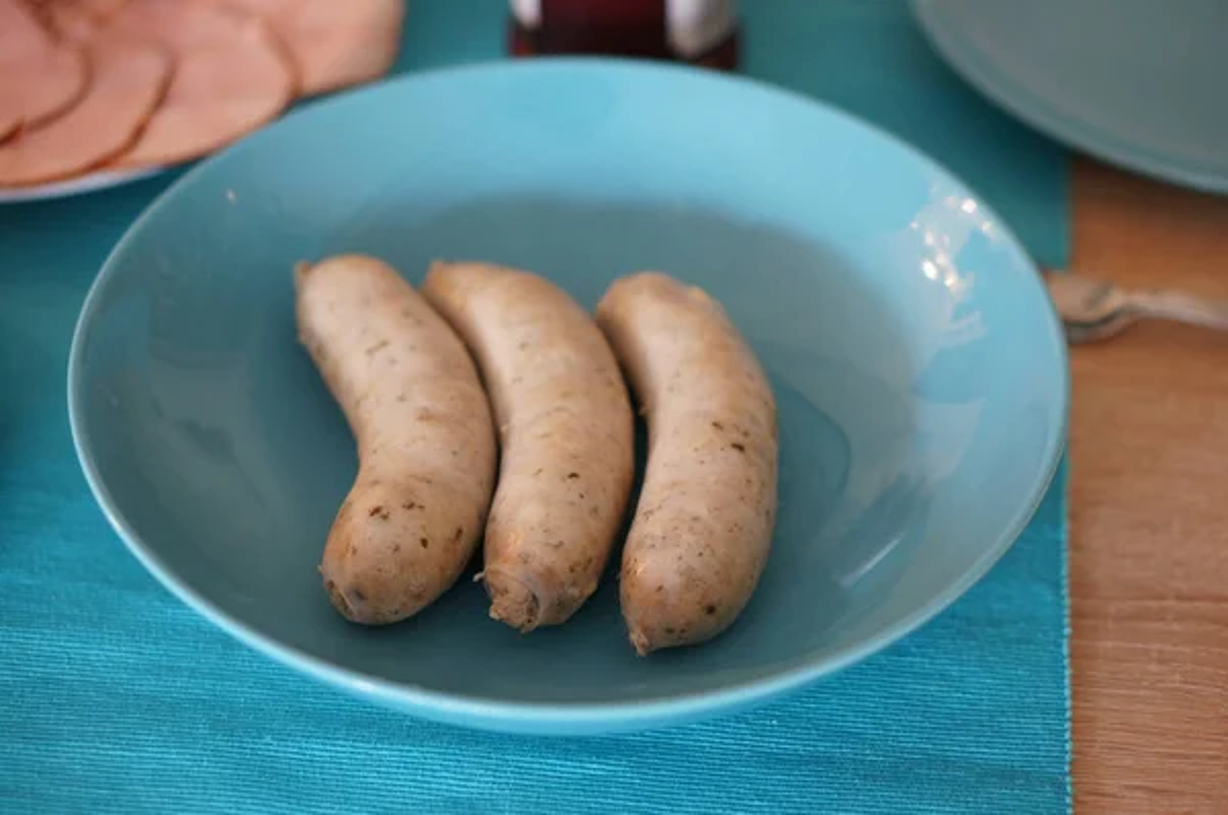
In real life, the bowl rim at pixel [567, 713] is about 0.193 m long.
